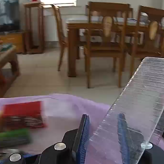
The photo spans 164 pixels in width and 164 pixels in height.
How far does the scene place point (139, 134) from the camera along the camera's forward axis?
7.6 centimetres

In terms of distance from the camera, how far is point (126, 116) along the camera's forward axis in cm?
9.2

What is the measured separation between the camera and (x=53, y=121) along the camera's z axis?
312 millimetres

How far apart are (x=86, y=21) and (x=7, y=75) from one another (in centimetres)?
132.3

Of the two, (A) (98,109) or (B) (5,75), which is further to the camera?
(B) (5,75)

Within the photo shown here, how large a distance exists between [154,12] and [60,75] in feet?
4.867

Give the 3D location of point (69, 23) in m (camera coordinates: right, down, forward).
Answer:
(-0.172, -0.725, 1.745)

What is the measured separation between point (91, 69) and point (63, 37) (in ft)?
2.185

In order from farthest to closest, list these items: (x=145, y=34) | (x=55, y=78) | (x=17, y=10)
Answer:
(x=17, y=10), (x=55, y=78), (x=145, y=34)

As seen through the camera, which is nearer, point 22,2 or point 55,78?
point 55,78

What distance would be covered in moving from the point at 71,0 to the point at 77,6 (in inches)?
9.21

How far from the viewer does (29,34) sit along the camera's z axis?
3007mm

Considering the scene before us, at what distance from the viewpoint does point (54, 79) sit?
204.7 centimetres

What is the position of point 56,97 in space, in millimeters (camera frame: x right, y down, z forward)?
(-67, 41, 386)

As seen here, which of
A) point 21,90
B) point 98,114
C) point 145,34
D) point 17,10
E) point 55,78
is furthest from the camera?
point 17,10

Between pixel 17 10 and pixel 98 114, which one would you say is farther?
pixel 17 10

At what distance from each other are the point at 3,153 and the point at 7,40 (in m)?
3.269

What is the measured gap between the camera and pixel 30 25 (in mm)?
2966

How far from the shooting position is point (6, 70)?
2.083 m

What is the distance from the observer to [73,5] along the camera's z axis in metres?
3.093

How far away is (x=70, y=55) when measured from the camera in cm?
195.7

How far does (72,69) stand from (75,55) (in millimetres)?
193

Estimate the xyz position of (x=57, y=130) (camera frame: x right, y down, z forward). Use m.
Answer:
(-0.053, 0.098, 0.293)
